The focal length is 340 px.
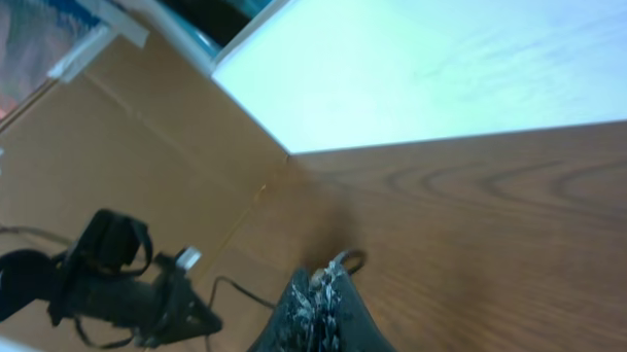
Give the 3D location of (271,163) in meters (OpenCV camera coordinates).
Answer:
(-0.135, -0.041, 1.072)

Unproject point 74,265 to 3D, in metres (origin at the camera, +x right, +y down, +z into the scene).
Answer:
(-0.274, 0.102, 0.377)

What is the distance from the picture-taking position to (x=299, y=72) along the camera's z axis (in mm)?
715

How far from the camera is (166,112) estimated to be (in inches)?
35.83

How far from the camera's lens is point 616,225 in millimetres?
342

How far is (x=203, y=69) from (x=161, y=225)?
1.495 feet

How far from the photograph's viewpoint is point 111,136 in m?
0.845

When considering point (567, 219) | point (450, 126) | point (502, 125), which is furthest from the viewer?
point (450, 126)

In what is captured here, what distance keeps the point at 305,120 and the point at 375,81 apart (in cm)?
30.2

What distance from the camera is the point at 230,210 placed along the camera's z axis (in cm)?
101.0

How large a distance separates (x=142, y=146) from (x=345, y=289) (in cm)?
93.3

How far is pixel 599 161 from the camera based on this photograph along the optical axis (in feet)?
1.303

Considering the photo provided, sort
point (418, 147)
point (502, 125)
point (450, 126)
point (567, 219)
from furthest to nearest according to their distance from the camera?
1. point (418, 147)
2. point (450, 126)
3. point (502, 125)
4. point (567, 219)

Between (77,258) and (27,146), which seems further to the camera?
(27,146)

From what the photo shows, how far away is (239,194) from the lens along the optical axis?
3.359ft

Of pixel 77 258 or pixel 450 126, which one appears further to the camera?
pixel 450 126

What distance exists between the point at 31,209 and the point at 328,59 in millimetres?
758

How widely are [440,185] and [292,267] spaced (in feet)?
1.082

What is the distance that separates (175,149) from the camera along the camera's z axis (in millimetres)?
926

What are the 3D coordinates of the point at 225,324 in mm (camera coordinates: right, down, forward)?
(-187, 319, 710)

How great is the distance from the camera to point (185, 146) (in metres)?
0.940

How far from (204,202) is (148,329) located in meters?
0.576

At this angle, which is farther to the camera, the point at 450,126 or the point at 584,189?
the point at 450,126
